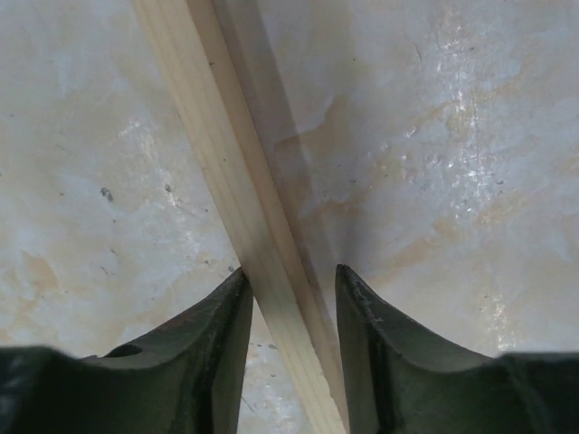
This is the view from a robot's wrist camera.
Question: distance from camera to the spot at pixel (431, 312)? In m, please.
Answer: 0.155 metres.

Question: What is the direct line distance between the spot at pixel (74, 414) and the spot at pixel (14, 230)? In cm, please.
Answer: 16.1 centimetres.

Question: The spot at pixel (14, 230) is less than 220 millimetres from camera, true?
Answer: Yep.

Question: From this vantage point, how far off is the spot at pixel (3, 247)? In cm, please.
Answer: 17.3 centimetres.

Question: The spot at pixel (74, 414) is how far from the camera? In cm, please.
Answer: 3.8 centimetres.

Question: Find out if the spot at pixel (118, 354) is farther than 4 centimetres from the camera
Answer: Yep.

